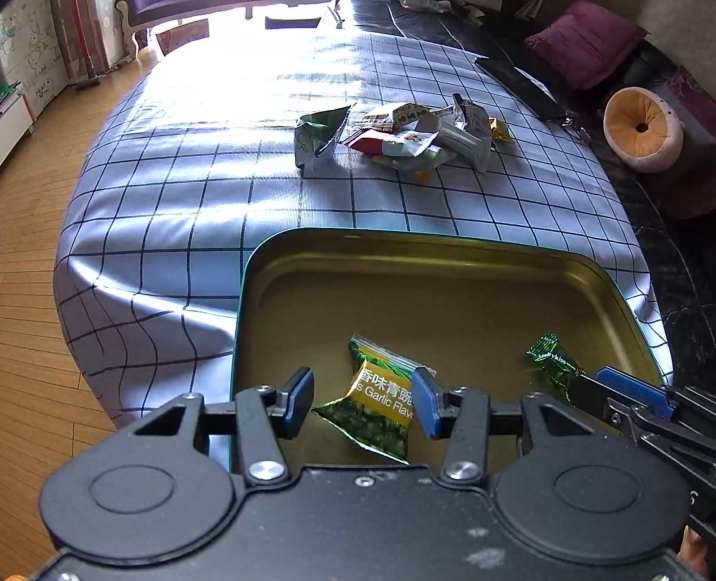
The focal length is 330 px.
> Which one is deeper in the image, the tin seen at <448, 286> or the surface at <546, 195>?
The surface at <546, 195> is deeper.
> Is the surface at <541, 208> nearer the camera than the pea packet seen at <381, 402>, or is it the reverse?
Pretty sure it's the pea packet seen at <381, 402>.
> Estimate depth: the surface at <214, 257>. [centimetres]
Its depth is about 22 cm.
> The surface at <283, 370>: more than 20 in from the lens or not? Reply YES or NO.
NO
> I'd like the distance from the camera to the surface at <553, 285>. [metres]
About 0.26 m from the camera.
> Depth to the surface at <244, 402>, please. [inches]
4 in.
